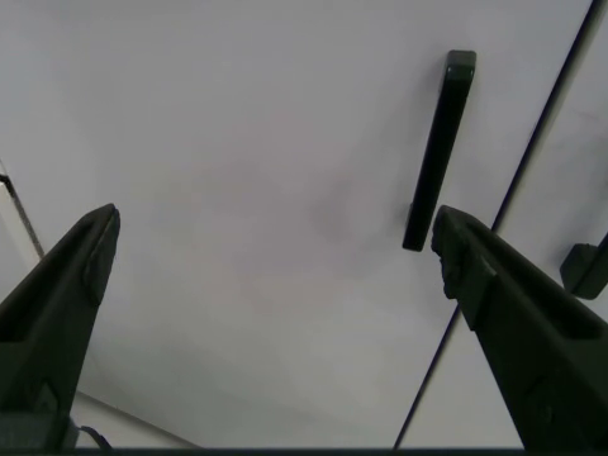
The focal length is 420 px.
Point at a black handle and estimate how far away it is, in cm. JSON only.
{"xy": [461, 58], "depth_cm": 17.9}
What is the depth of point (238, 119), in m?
0.250
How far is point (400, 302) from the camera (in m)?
0.280
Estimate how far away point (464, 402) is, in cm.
30.9
